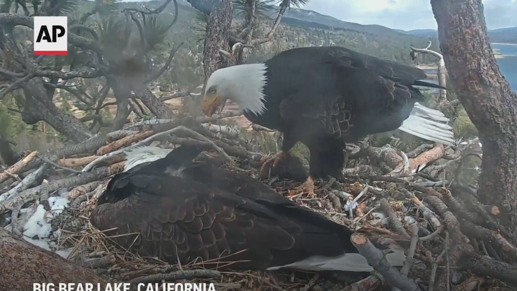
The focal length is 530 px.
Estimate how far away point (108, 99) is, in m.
1.279
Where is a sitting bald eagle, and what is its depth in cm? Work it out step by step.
Position in the image: (218, 219)
Edge pixels: (102, 193), (401, 262)
Span in the image = sqrt((401 - 102)^2 + (262 - 193)^2) = 307 px
Actual span ≈ 70.0 cm
Depth = focal length * actual span / span in the image = 530 * 70.0 / 307 = 120.8 cm
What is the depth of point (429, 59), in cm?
124.6
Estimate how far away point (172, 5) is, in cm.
126.6
